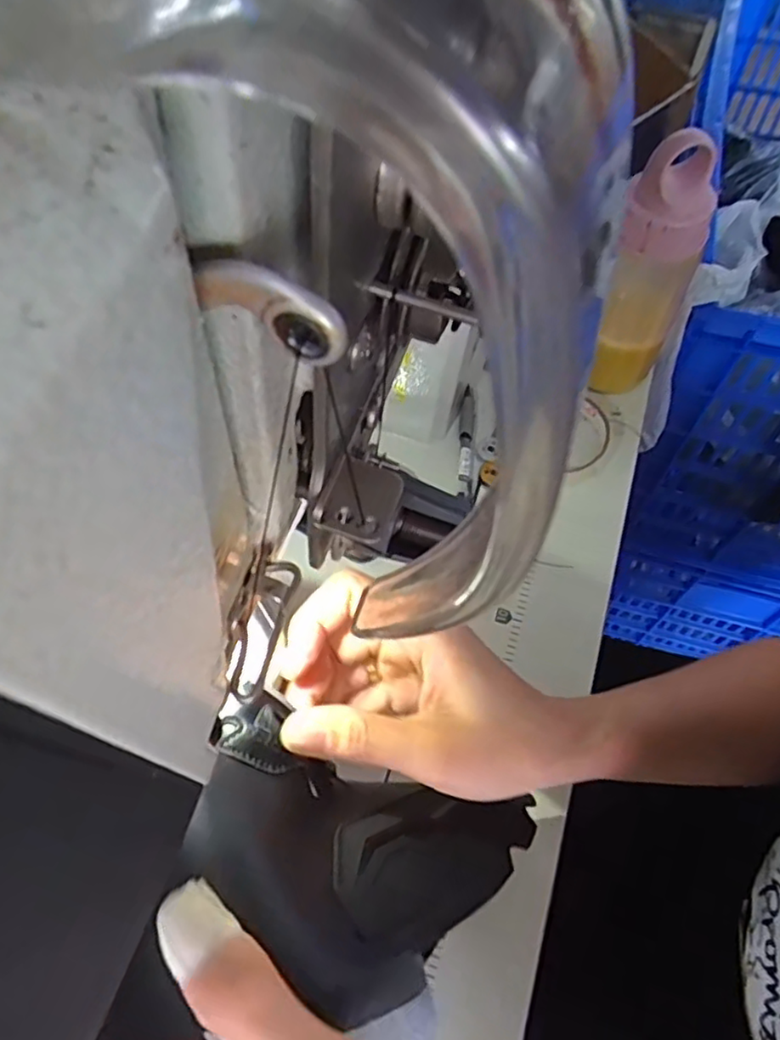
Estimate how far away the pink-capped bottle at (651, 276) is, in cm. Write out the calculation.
Opposite edges: (690, 128), (623, 393)
True size ≈ 19.9 cm
Size in the image = √((690 − 623)² + (393 − 128)²) = 273 px
Focal length ≈ 650 px
Depth = focal length × true size / size in the image = 650 × 19.9 / 273 = 47.4 cm
